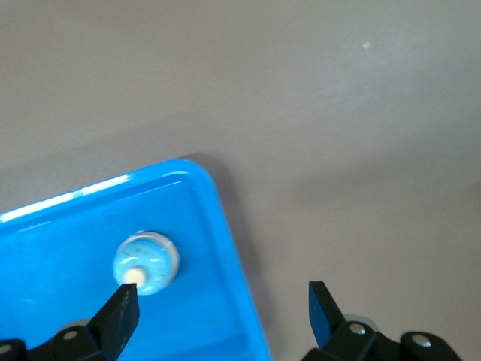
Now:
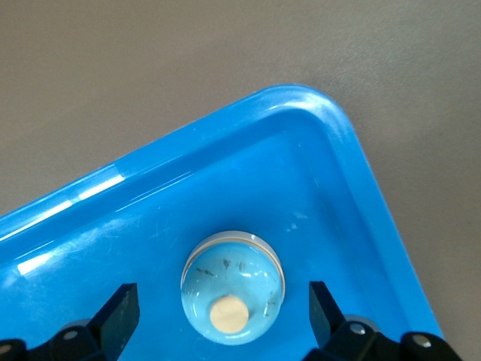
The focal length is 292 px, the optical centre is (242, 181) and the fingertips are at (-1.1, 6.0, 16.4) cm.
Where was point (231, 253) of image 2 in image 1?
[142, 245]
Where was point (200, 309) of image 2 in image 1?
[119, 271]
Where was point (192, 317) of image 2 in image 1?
[116, 274]
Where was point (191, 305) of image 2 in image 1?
[116, 268]
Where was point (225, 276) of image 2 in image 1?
[136, 257]
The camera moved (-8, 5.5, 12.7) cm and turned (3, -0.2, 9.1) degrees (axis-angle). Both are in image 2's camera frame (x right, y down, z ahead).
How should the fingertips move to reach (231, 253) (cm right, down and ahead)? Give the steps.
In image 1: (142, 245)
Lens distortion: small
With the camera's turn undone = (142, 245) rotated by (-3, 0.2, -9.1) degrees = (154, 276)
Parallax in x = 154 - 231 = -77 px
Pixels from centre = 154 - 242 = -88 px
Depth = (focal length * move right - pixels from centre * move ahead) / parallax = (292 * (-8) - (-88) * 12.7) / (-77) = (-2336 - (-1117.6)) / (-77) = -1218.4 / (-77) = 15.8 cm
Right of the camera = (x - centre x) * depth / focal length = (231 - 242) * 15.8 / 292 = -0.6 cm
Down from the camera = (y - centre y) * depth / focal length = (253 - 181) * 15.8 / 292 = 3.9 cm
Offset = (right, down, depth) - fingertips = (-0.6, 3.9, 15.8) - (-1.1, 6.0, 16.4) = (0.5, -2.1, -0.6) cm
Is that point where the fingertips would close? no
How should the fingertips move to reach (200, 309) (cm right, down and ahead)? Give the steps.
In image 1: (119, 271)
Lens distortion: small
With the camera's turn undone = (119, 271) rotated by (-3, 0.2, -9.1) degrees = (135, 307)
Parallax in x = 135 - 200 = -65 px
Pixels from centre = 135 - 242 = -107 px
Depth = (focal length * move right - pixels from centre * move ahead) / parallax = (292 * (-8) - (-107) * 12.7) / (-65) = (-2336 - (-1358.9)) / (-65) = -977.1 / (-65) = 15.0 cm
Right of the camera = (x - centre x) * depth / focal length = (200 - 242) * 15.0 / 292 = -2.2 cm
Down from the camera = (y - centre y) * depth / focal length = (309 - 181) * 15.0 / 292 = 6.6 cm
Offset = (right, down, depth) - fingertips = (-2.2, 6.6, 15.0) - (-1.1, 6.0, 16.4) = (-1.1, 0.6, -1.4) cm
Is that point where the fingertips would close? yes
